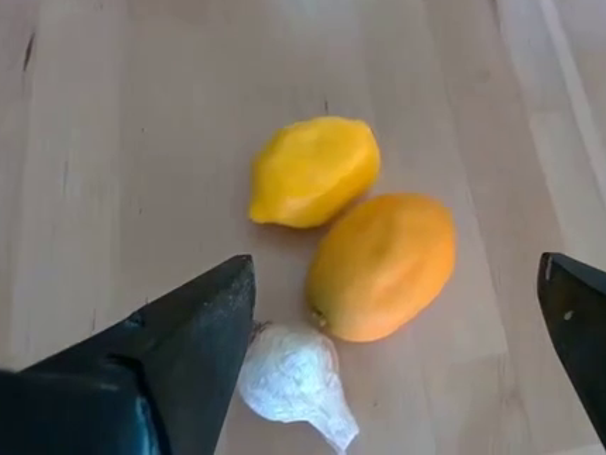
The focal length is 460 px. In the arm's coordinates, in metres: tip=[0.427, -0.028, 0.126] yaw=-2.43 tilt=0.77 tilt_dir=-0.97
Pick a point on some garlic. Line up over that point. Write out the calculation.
Garlic: at (289, 382)
Going straight down, the gripper lands at: (352, 328)
Error right in the picture: about -0.025 m
Error up in the picture: about -0.021 m
Picture right, in the arm's axes = (cos(yaw), sin(yaw)) = (cos(-2.43), sin(-2.43)) = (-0.757, -0.653)
Picture up, in the arm's axes = (-sin(yaw), cos(yaw)) = (0.653, -0.757)
Move = error right * picture right + error up * picture up = -0.025 * (-0.757, -0.653) + (-0.021) * (0.653, -0.757) = (0.005, 0.032) m
Goal = tip + move = (0.427, -0.028) + (0.005, 0.032) = (0.432, 0.004) m
Length of the move = sqrt(0.005^2 + 0.032^2) = 0.032 m
Lined up already (within 0.02 m)? 0.032 >= 0.02, so no
